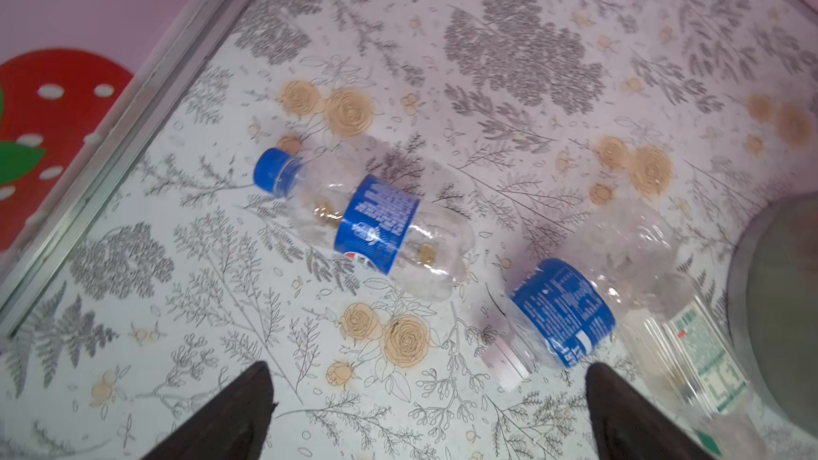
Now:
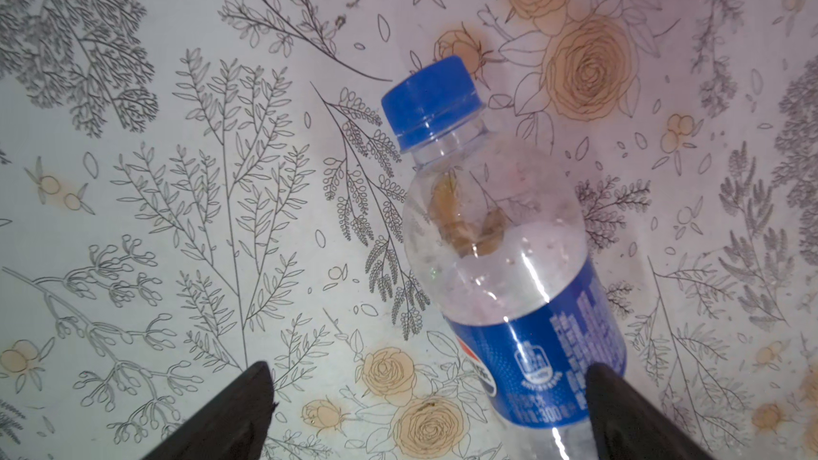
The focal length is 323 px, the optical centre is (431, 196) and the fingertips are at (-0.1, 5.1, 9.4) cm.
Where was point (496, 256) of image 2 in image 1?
[340, 209]
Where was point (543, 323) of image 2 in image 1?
[354, 212]
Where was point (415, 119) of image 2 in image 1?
[272, 180]
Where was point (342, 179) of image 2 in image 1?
[271, 235]
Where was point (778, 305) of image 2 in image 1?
[541, 135]
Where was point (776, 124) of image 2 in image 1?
[454, 67]
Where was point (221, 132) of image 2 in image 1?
[205, 254]
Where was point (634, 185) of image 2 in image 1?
[410, 138]
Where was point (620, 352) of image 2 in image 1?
[409, 204]
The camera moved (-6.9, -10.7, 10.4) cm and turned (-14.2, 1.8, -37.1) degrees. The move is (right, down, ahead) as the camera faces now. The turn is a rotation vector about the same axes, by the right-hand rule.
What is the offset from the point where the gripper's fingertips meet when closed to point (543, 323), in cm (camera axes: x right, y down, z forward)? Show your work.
In image 1: (354, 212)
Lens distortion: small
Corrected for the turn = (354, 212) rotated by (14.2, -1.8, 37.1) degrees = (373, 81)
Parallax in y = 81 - 323 = -242 px
Pixels from centre = 81 - 196 = -115 px
Depth = (focal length * move down - pixels from centre * move ahead) / parallax = (323 * (-10.7) - (-115) * 10.4) / (-242) = (-3456.1 - (-1196)) / (-242) = -2260.1 / (-242) = 9.3 cm
Right of the camera ~ 3.2 cm
Down from the camera ~ 3.4 cm
From the fingertips = (right, down, depth) - fingertips = (3.2, 3.4, 9.3) - (-0.1, 5.1, 9.4) = (3.3, -1.7, -0.1) cm
Between the fingers? maybe
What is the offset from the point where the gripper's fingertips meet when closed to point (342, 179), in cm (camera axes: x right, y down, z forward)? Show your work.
In image 1: (271, 235)
Lens distortion: small
Corrected for the turn = (271, 235) rotated by (14.2, -1.8, 37.1) degrees = (287, 46)
Parallax in y = 46 - 179 = -133 px
Pixels from centre = 46 - 196 = -150 px
Depth = (focal length * move down - pixels from centre * move ahead) / parallax = (323 * (-10.7) - (-150) * 10.4) / (-133) = (-3456.1 - (-1560)) / (-133) = -1896.1 / (-133) = 14.3 cm
Right of the camera = (x - centre x) * depth / focal length = (342 - 431) * 14.3 / 323 = -3.9 cm
Down from the camera = (y - centre y) * depth / focal length = (179 - 196) * 14.3 / 323 = -0.8 cm
From the fingertips = (right, down, depth) - fingertips = (-3.9, -0.8, 14.3) - (-0.1, 5.1, 9.4) = (-3.8, -5.9, 4.9) cm
Between the fingers? no
